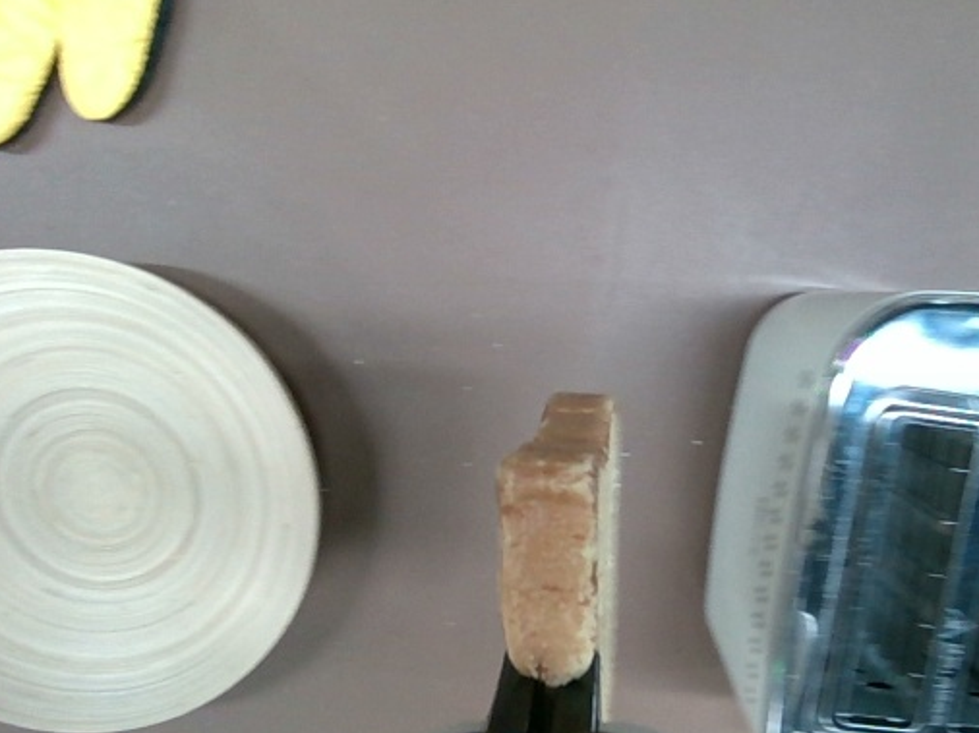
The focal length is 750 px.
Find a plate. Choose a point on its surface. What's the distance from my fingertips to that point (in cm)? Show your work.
Where the fingertips would meet: pixel (551, 689), depth ~ 16.4 cm
Plate: pixel (151, 499), depth ~ 47.6 cm
Ahead = object depth - fingertip depth = 47.6 - 16.4 = 31.2 cm
Right of the fingertips ~ -27.7 cm
Down from the fingertips ~ -0.6 cm
Total distance = sqrt(ahead**2 + right**2 + down**2) = sqrt(31.2**2 + (-27.7)**2 + (-0.6)**2) = 41.7 cm
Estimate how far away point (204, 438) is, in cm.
46.5
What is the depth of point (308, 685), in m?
0.516
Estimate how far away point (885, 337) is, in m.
0.307
